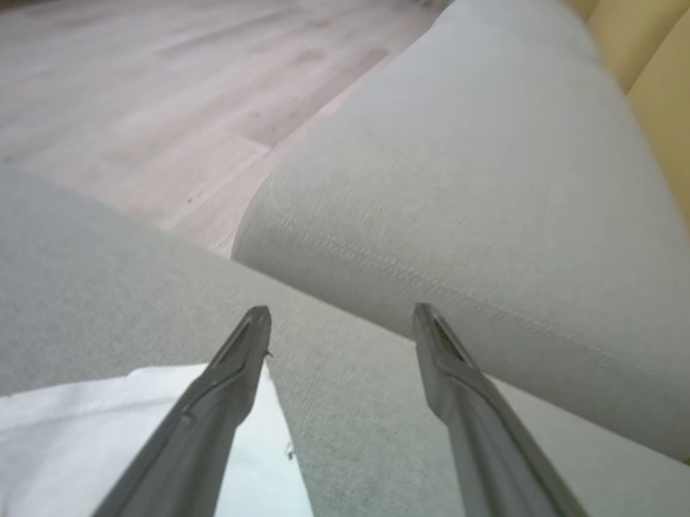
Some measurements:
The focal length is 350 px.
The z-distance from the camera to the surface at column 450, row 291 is 35.6 cm.
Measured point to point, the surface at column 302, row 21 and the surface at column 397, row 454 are 262.4 cm apart.
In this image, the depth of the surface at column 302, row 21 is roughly 227.3 cm.
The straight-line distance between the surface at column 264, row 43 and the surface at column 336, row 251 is 188.7 cm.
